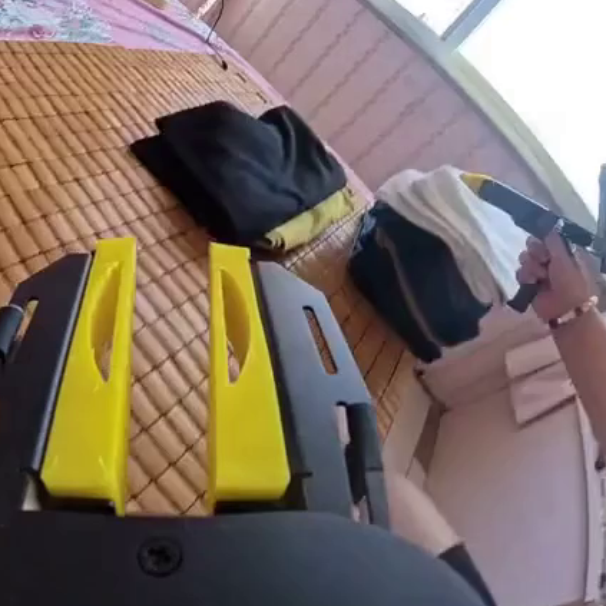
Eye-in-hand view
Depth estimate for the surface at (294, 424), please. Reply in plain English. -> Approximately 7.8 cm.
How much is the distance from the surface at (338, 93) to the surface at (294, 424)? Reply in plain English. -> They're about 159.5 cm apart.
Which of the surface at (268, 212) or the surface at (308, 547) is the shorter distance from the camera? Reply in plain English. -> Going with the surface at (308, 547).
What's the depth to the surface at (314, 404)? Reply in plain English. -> Close to 8.3 cm.
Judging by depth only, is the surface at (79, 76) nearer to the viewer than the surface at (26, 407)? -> no
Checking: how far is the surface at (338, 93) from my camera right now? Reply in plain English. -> The depth is 144.4 cm.
